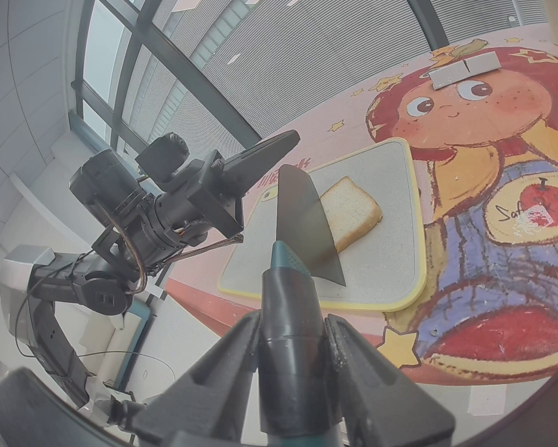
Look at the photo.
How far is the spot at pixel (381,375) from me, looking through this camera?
4.5 cm.
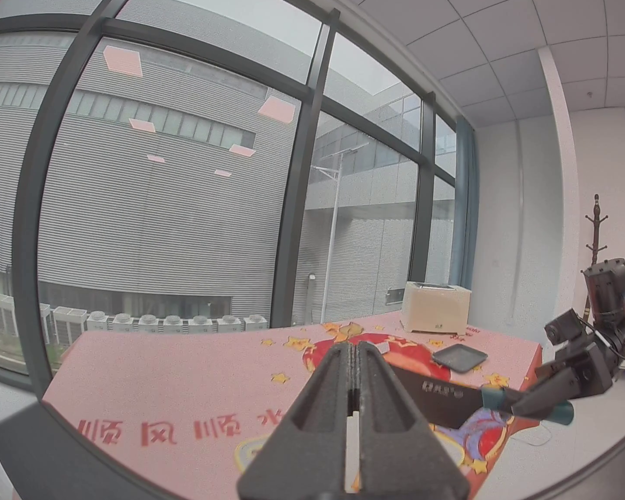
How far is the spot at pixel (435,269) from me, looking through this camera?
237.7 cm.
